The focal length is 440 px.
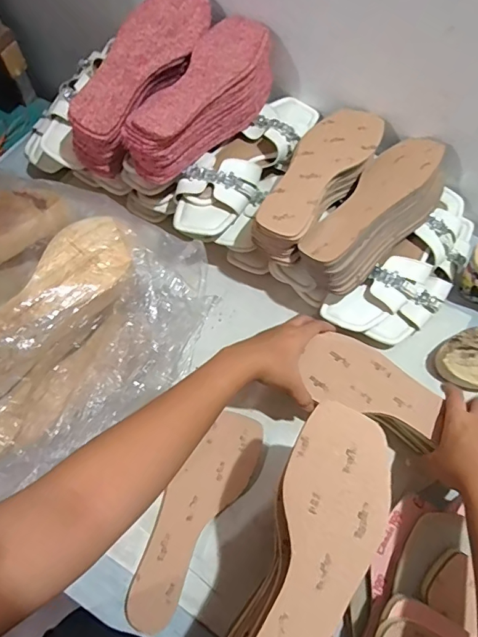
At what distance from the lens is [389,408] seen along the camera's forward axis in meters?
0.493

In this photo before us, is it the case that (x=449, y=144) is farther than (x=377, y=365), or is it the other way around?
(x=449, y=144)

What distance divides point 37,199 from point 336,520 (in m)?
0.400

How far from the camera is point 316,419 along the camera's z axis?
380 millimetres

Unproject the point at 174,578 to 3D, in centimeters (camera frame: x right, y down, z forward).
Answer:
(-7.0, 27.8, 47.6)

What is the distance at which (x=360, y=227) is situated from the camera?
1.707ft

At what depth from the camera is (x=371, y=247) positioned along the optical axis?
1.763ft

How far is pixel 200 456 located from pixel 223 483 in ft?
0.134

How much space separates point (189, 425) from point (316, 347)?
0.196 m

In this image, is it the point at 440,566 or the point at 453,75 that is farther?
the point at 453,75

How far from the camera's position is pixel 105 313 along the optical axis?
1.611 ft

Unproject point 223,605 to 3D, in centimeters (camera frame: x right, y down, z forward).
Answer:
(-1.6, 30.5, 47.3)

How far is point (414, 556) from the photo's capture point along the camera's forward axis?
449 mm

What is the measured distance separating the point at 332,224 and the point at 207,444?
0.305 metres

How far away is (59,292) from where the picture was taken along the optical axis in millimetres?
391

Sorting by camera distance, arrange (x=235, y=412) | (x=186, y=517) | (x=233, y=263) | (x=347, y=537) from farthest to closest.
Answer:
(x=233, y=263) > (x=235, y=412) > (x=186, y=517) > (x=347, y=537)

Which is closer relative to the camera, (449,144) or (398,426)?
(398,426)

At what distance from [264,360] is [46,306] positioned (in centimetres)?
20.8

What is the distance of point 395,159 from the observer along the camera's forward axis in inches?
23.22

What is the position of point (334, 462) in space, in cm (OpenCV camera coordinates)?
(7.9, 11.9, 36.6)

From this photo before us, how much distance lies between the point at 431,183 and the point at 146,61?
1.298 feet

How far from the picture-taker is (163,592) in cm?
46.9

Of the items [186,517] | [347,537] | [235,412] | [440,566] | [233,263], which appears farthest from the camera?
[233,263]
